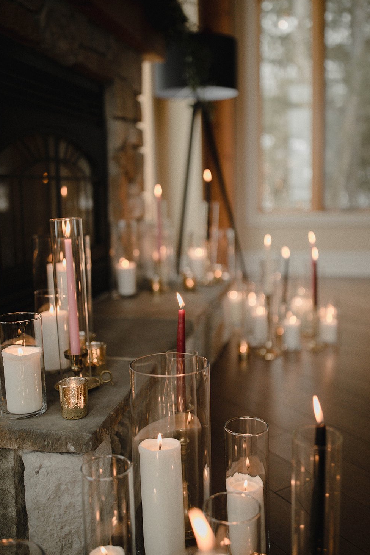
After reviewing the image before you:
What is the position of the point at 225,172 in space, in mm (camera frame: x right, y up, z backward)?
(363, 936, -4778)

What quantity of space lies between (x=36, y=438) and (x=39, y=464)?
6cm

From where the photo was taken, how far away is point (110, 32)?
90.1 inches

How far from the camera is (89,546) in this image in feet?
2.87

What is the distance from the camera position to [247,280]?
4137 millimetres

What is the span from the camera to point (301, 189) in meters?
5.09

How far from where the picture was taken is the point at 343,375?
6.98 ft

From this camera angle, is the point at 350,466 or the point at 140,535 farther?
the point at 350,466

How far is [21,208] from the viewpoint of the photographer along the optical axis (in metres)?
1.84

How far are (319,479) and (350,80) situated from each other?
4725 millimetres

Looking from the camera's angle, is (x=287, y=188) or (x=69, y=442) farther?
(x=287, y=188)

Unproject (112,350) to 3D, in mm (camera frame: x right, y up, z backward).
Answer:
(-225, -226, -1666)

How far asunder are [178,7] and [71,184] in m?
1.10

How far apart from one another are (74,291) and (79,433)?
1.00 ft

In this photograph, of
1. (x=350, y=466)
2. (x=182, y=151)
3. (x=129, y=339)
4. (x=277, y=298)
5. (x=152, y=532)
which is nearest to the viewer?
(x=152, y=532)

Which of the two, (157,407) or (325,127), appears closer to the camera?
(157,407)

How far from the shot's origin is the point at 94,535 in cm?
87

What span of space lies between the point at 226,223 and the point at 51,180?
280 cm

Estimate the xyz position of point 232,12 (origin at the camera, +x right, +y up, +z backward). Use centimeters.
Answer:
(44, 241, -487)

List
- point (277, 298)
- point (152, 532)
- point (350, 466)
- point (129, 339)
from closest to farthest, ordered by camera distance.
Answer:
1. point (152, 532)
2. point (350, 466)
3. point (129, 339)
4. point (277, 298)

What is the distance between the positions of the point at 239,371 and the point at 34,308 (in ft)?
3.29

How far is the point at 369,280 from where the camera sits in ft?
14.7

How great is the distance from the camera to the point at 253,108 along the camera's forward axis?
495 centimetres
